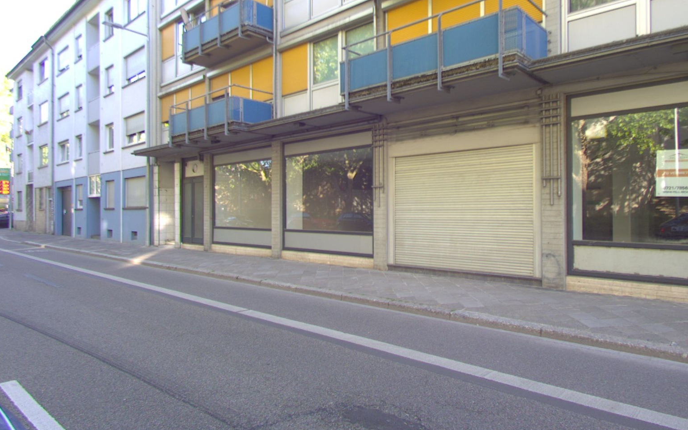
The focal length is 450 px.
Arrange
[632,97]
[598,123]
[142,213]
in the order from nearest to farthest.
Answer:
1. [632,97]
2. [598,123]
3. [142,213]

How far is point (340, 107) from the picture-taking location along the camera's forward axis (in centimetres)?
1008

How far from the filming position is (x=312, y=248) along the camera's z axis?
12372 millimetres

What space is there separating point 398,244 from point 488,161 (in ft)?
9.21

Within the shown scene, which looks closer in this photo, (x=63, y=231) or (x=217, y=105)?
(x=217, y=105)

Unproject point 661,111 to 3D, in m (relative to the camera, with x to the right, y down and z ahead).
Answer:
(5.14, -1.62, 6.97)

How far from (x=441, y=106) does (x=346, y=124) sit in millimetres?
2727

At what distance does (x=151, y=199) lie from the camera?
19.2 m

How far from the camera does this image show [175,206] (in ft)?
58.1

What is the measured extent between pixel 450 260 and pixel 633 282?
11.0 feet

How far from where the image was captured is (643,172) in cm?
1316

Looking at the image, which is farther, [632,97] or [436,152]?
[436,152]

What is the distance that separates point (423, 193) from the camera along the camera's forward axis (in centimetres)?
976

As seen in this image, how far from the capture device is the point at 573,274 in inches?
300

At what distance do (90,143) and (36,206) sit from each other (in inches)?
449

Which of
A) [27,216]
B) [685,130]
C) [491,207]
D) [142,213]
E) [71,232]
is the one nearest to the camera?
[491,207]

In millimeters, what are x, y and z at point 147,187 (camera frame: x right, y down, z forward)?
(-8080, -1112, 18905)

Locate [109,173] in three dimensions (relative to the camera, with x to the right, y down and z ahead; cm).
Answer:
(-1159, -200, 2275)

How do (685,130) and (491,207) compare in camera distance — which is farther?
(685,130)

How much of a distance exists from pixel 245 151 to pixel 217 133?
163cm

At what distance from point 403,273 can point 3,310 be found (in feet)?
23.6

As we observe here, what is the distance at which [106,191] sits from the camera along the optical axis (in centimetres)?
2329

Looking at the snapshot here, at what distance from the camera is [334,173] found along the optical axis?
20.3 meters
